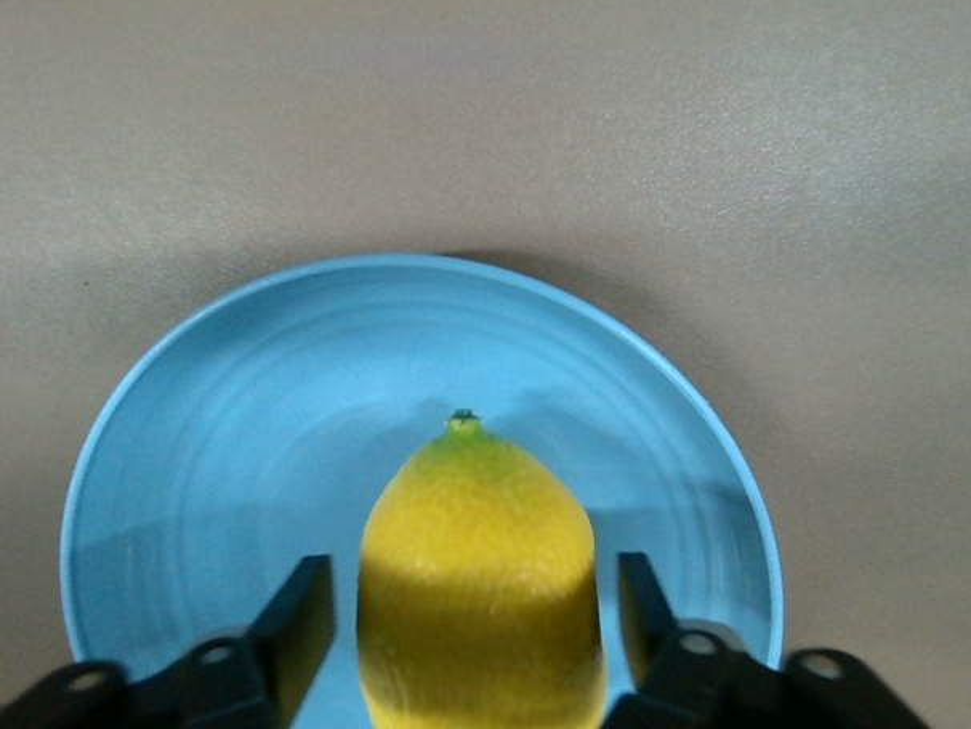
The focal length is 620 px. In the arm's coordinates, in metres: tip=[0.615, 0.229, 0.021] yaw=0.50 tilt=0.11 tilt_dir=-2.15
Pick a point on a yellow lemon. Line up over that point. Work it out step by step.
Yellow lemon: pixel (479, 521)
Going straight down, the gripper lands at: (475, 572)
Error right in the image ≈ 0.005 m
Error up in the image ≈ 0.026 m
Image right, in the arm's axes = (cos(yaw), sin(yaw)) = (cos(0.50), sin(0.50)) = (0.878, 0.479)
Image up, in the arm's axes = (-sin(yaw), cos(yaw)) = (-0.479, 0.878)
Move = error right · image right + error up · image up = 0.005 · (0.878, 0.479) + 0.026 · (-0.479, 0.878) = (-0.008, 0.025) m
New position = tip + move = (0.615, 0.229) + (-0.008, 0.025) = (0.607, 0.254) m
Distance to move = √((-0.008)² + 0.025²) = 0.026 m
Lined up before moving (within 0.02 m)? 0.026 ≥ 0.02, so no
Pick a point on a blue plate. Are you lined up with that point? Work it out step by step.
Blue plate: pixel (241, 425)
Going straight down, the gripper lands at: (475, 572)
Error right in the image ≈ -0.073 m
Error up in the image ≈ 0.034 m
Image right, in the arm's axes = (cos(yaw), sin(yaw)) = (cos(0.50), sin(0.50)) = (0.878, 0.479)
Image up, in the arm's axes = (-sin(yaw), cos(yaw)) = (-0.479, 0.878)
Move = error right · image right + error up · image up = -0.073 · (0.878, 0.479) + 0.034 · (-0.479, 0.878) = (-0.080, -0.005) m
New position = tip + move = (0.615, 0.229) + (-0.080, -0.005) = (0.535, 0.224) m
Distance to move = √((-0.080)² + (-0.005)²) = 0.080 m
Lined up (within 0.02 m)? 0.080 ≥ 0.02, so no
